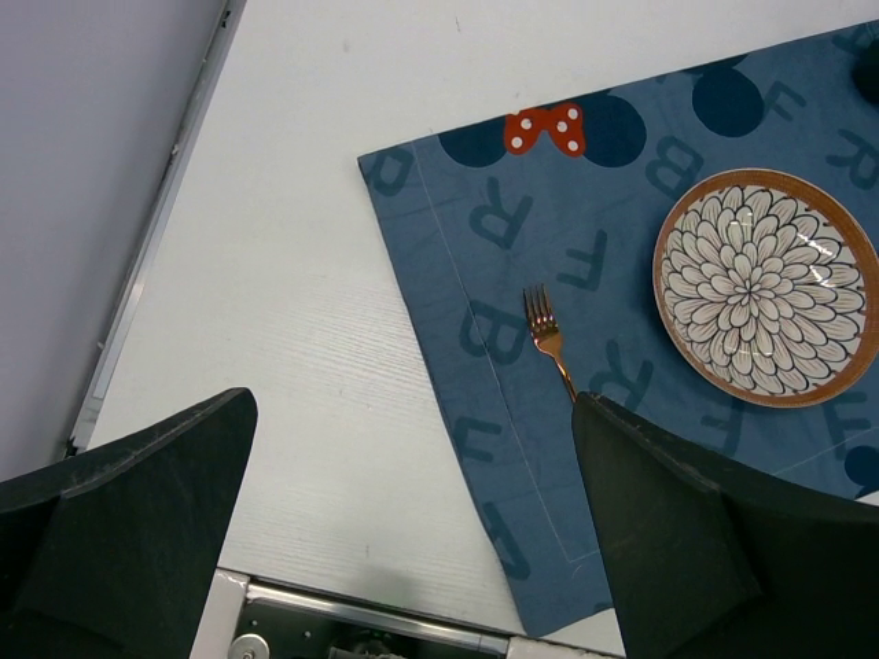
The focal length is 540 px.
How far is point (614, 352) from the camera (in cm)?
44.9
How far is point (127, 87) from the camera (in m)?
0.413
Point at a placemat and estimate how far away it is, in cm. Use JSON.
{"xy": [492, 209], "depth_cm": 46.5}
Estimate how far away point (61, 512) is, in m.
0.072
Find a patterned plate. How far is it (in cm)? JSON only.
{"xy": [767, 268], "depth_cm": 46.9}
